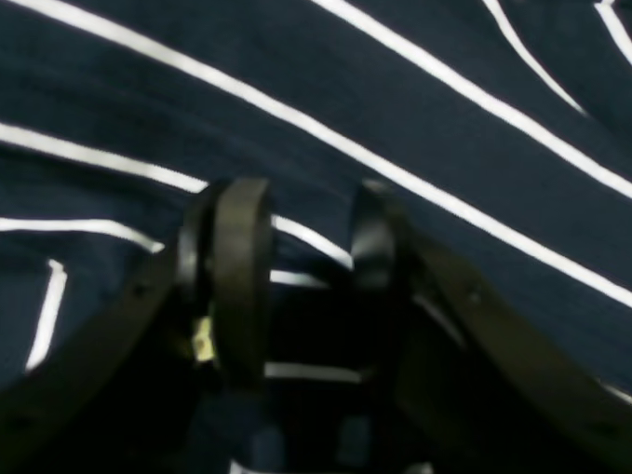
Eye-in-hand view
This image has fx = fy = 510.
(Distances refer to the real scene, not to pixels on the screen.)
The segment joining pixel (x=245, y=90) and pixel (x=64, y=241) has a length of 0.058 meters.
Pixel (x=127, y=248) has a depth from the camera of 0.123 meters.
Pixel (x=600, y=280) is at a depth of 0.149 meters.
